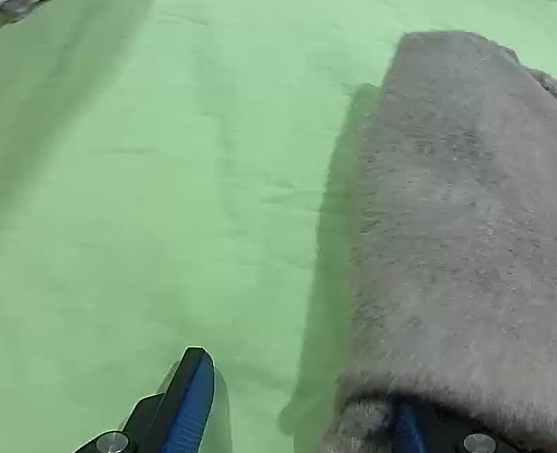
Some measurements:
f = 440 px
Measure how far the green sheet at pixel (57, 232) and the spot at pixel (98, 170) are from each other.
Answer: 3.2 centimetres
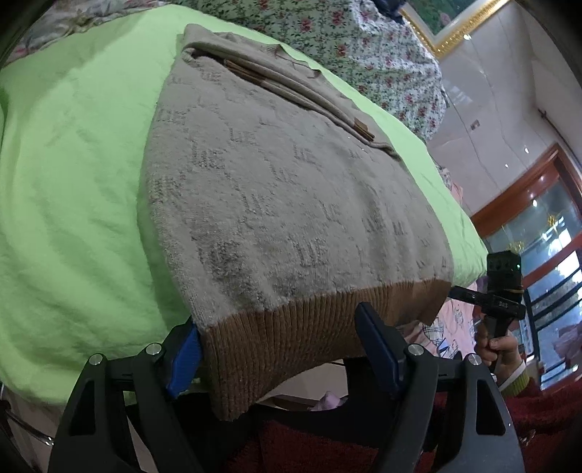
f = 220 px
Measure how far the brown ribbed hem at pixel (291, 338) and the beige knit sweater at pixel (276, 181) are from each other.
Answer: 12.2 centimetres
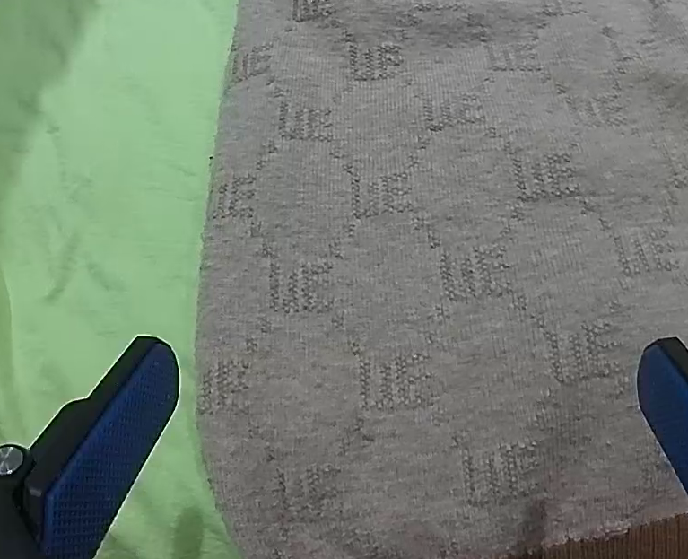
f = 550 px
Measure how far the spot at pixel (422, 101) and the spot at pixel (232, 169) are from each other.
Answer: 9.8 centimetres
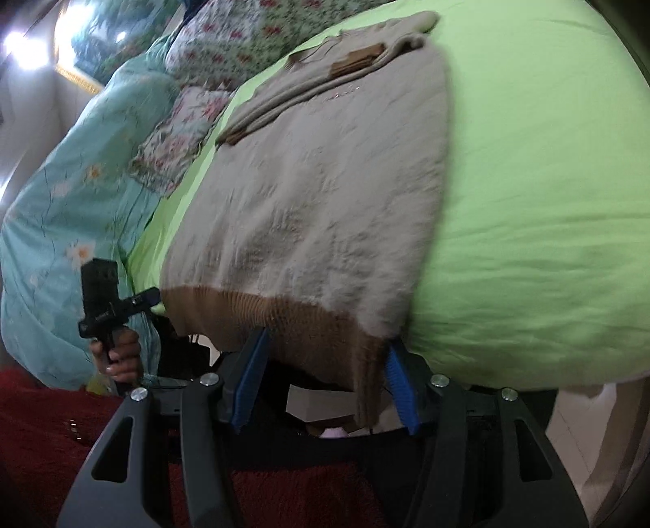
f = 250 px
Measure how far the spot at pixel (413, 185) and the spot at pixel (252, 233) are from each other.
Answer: 13.4 centimetres
